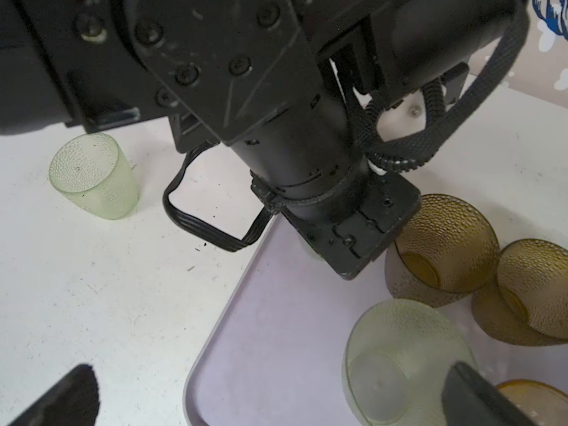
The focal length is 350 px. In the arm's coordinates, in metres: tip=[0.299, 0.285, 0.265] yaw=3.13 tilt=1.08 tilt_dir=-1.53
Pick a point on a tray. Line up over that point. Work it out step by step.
Tray: pixel (264, 402)
Where the gripper would land: (295, 420)
Offset right in the image ≈ -0.026 m
Offset up in the image ≈ 0.012 m
Image right, in the arm's axes = (cos(yaw), sin(yaw)) = (cos(3.13), sin(3.13)) = (-1.000, 0.012)
Image up, in the arm's axes = (-sin(yaw), cos(yaw)) = (-0.012, -1.000)
Move = offset right * image right + offset up * image up = -0.026 * (-1.000, 0.012) + 0.012 * (-0.012, -1.000) = (0.026, -0.012) m
Goal = tip + move = (0.299, 0.285) + (0.026, -0.012) = (0.325, 0.273) m
Length of the move = sqrt(0.026^2 + (-0.012)^2) = 0.029 m
Lined up before the move (within 0.02 m)? 0.029 >= 0.02, so no
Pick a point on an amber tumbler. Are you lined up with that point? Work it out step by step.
Amber tumbler: pixel (441, 257)
Where the gripper would land: (295, 420)
Offset right in the image ≈ 0.146 m
Offset up in the image ≈ 0.121 m
Image right, in the arm's axes = (cos(yaw), sin(yaw)) = (cos(3.13), sin(3.13)) = (-1.000, 0.012)
Image up, in the arm's axes = (-sin(yaw), cos(yaw)) = (-0.012, -1.000)
Move = offset right * image right + offset up * image up = 0.146 * (-1.000, 0.012) + 0.121 * (-0.012, -1.000) = (-0.147, -0.119) m
Goal = tip + move = (0.299, 0.285) + (-0.147, -0.119) = (0.152, 0.166) m
Length of the move = sqrt((-0.147)^2 + (-0.119)^2) = 0.189 m
Lined up (within 0.02 m)? 0.189 >= 0.02, so no
